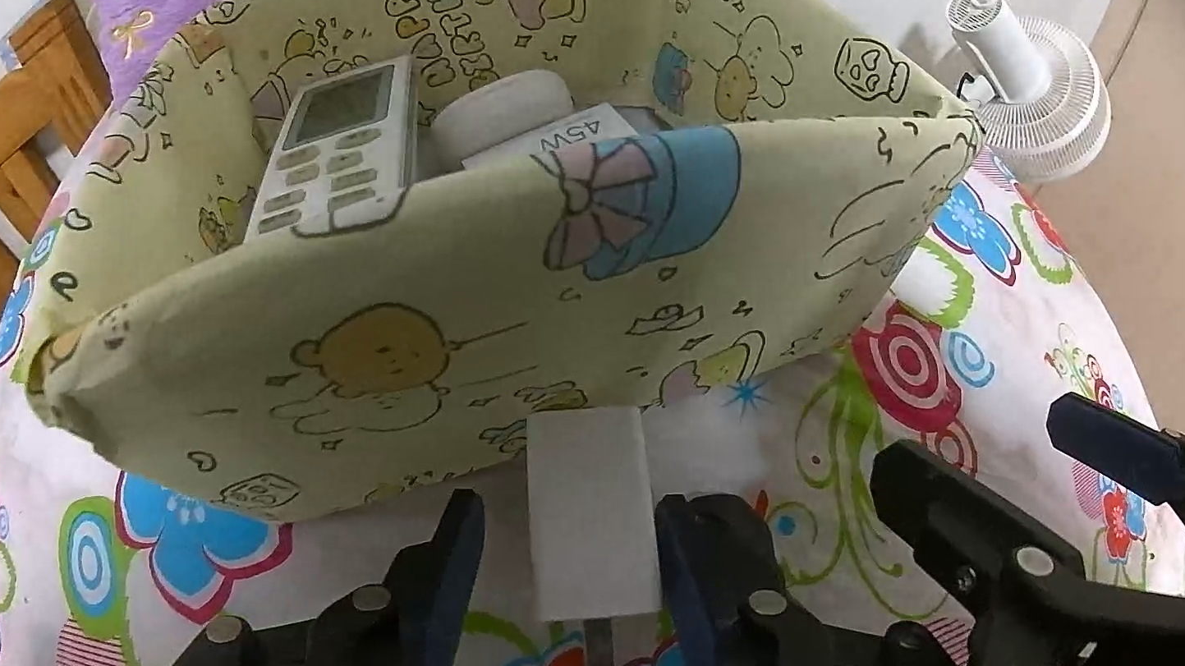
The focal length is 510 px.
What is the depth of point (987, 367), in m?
0.158
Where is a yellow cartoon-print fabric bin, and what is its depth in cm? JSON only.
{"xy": [291, 374], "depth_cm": 6.1}
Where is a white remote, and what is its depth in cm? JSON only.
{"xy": [345, 149], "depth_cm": 12.0}
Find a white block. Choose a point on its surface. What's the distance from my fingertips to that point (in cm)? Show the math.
Where the fingertips would meet: at (562, 504), depth ≈ 13.1 cm
White block: at (587, 471), depth ≈ 10.4 cm
Ahead = object depth - fingertip depth = 10.4 - 13.1 = -2.7 cm
Right of the fingertips ≈ 0.5 cm
Down from the fingertips ≈ -1.4 cm
Total distance = √(ahead² + right² + down²) = √((-2.7)² + 0.5² + (-1.4)²) = 3.1 cm
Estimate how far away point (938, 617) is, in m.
0.116
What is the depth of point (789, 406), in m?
0.150
